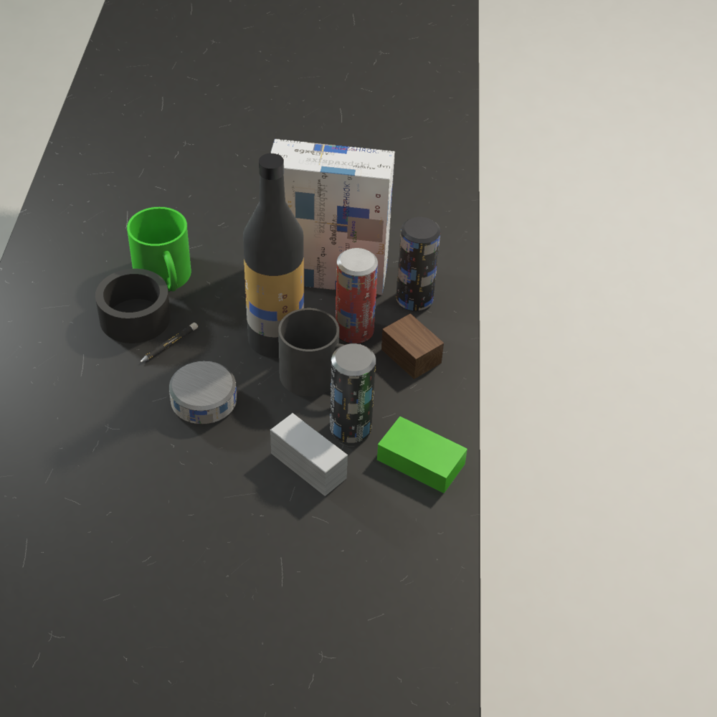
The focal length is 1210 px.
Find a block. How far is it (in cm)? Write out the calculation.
Pixel: (308, 454)
Edge pixels: (274, 426), (342, 480)
Size in pixels = √((342 - 274)² + (480 - 426)²) = 87 px
Real size ≈ 10.6 cm
Distance from the camera = focal length · real size / size in pixels = 1210 · 10.6 / 87 = 147.4 cm
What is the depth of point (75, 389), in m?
1.581
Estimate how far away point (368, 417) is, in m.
1.510
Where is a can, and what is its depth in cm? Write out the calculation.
Pixel: (355, 295)
Edge pixels: (336, 295), (375, 296)
Size in pixels = √((375 - 336)² + (296 - 295)²) = 39 px
Real size ≈ 5.1 cm
Distance from the camera = focal length · real size / size in pixels = 1210 · 5.1 / 39 = 158.2 cm
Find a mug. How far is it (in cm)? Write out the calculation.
Pixel: (305, 363)
Edge pixels: (310, 308), (312, 395)
Size in pixels = √((312 - 310)² + (395 - 308)²) = 87 px
Real size ≈ 11.4 cm
Distance from the camera = focal length · real size / size in pixels = 1210 · 11.4 / 87 = 158.6 cm
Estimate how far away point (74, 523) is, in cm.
143.7
